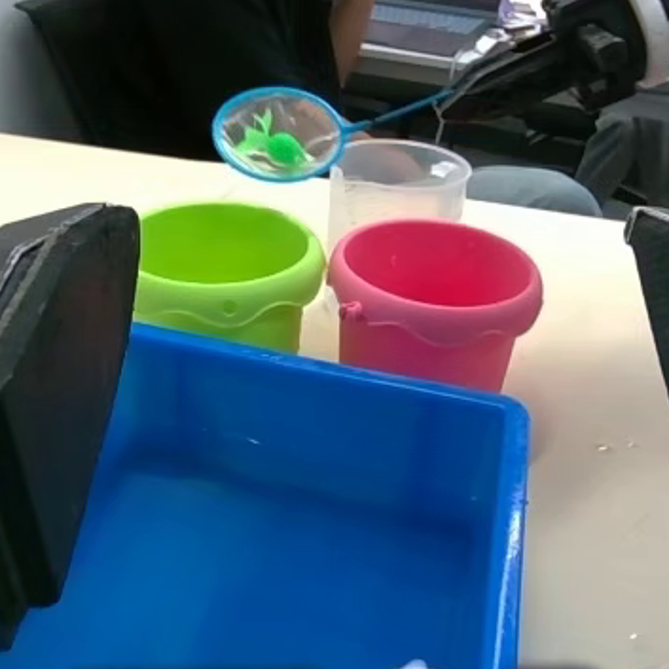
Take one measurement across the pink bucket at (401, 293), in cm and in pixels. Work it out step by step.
Real span ~ 10.5 cm
Edges: (328, 280), (535, 319)
Span in the image = sqrt((535 - 328)**2 + (319 - 280)**2) = 211 px
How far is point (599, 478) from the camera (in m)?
0.382
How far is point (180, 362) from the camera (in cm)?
33.4
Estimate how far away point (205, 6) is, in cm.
95.1
